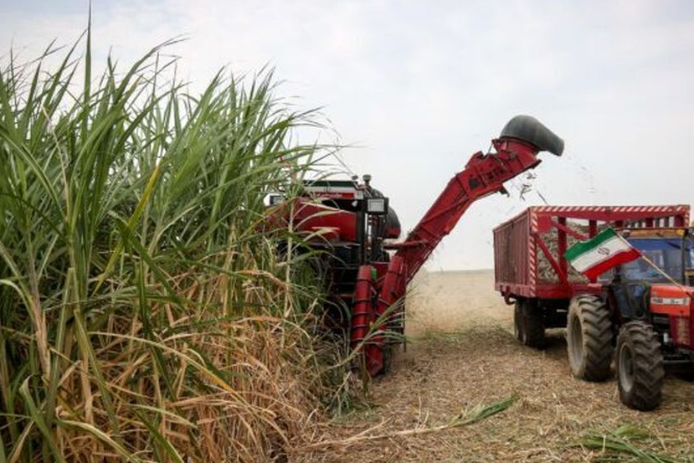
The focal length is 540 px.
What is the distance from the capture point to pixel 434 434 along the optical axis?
3.57 meters

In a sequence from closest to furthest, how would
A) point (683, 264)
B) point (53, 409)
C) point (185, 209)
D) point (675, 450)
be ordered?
point (53, 409) < point (185, 209) < point (675, 450) < point (683, 264)

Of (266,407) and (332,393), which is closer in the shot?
(266,407)

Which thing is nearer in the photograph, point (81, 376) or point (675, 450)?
point (81, 376)

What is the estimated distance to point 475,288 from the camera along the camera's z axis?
21.6 meters

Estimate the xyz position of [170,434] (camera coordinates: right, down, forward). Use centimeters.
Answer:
(-64, 74, 200)

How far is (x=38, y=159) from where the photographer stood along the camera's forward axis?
7.16 ft

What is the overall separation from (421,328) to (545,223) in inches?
160

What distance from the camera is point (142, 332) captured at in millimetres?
2187

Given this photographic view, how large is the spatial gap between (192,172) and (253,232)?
2.35 ft

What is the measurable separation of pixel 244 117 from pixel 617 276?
14.4 feet

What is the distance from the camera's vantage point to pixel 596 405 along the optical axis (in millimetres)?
4377

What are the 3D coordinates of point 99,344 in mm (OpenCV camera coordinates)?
(-895, 414, 2025)

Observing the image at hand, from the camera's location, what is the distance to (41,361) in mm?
1680

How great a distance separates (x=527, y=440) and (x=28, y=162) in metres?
3.07

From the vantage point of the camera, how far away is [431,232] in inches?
300

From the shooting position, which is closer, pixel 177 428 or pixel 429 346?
pixel 177 428

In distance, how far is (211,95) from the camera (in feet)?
10.2

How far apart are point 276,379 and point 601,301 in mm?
4073

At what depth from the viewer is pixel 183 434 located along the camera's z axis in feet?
6.73

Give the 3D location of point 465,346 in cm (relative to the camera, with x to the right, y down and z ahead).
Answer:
(189, 183, 848)

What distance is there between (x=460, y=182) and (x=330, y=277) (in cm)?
302

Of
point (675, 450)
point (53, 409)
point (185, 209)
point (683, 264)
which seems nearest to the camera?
point (53, 409)
